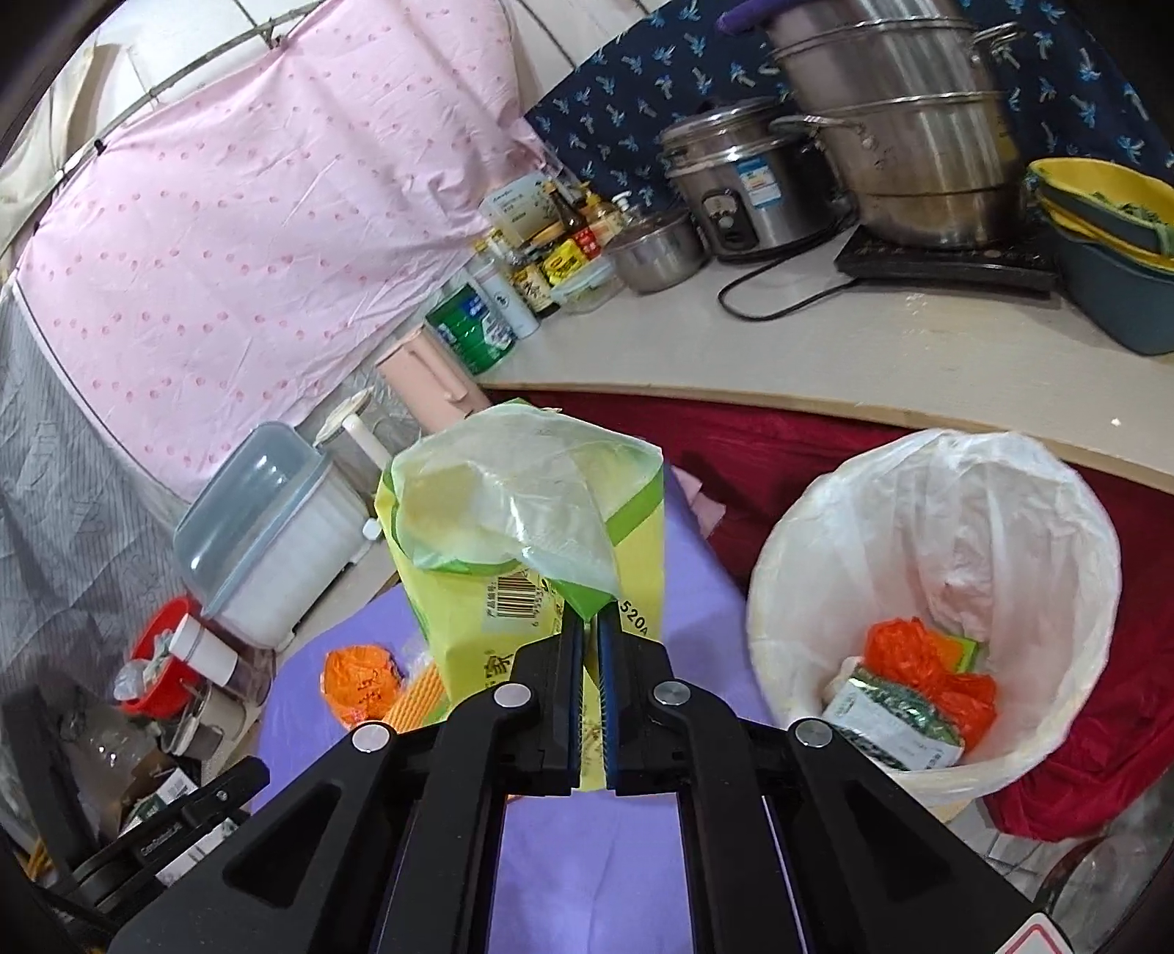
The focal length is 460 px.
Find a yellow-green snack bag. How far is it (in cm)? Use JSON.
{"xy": [519, 511], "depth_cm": 11.7}
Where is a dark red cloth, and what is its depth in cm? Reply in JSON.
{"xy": [756, 459], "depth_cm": 60.7}
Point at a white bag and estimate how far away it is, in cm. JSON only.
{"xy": [976, 534], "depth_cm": 27.0}
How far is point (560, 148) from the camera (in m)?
0.975
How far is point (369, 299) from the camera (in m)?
0.872
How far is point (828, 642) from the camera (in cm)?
32.5
